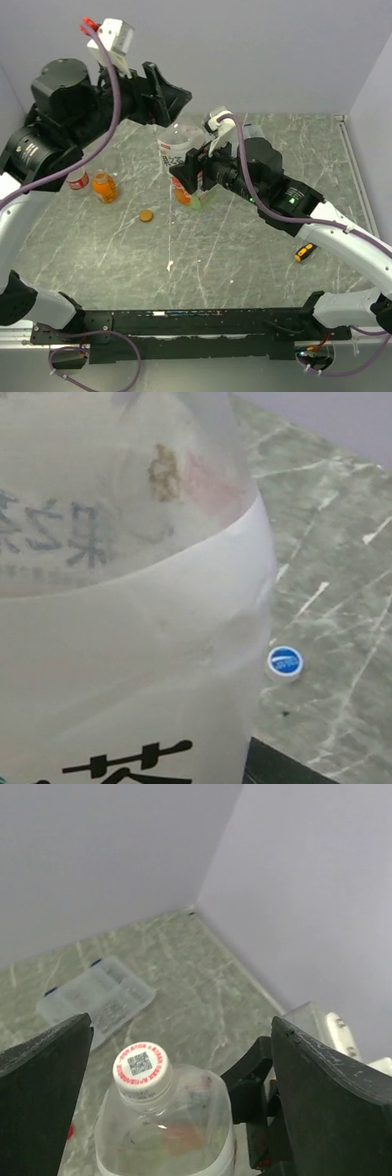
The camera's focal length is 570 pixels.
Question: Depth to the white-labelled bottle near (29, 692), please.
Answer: 6.4 centimeters

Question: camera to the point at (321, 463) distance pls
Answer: 67.6 centimeters

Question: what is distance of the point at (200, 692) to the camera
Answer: 7.2 centimeters

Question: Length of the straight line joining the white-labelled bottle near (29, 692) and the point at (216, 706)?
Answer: 2.4 centimeters

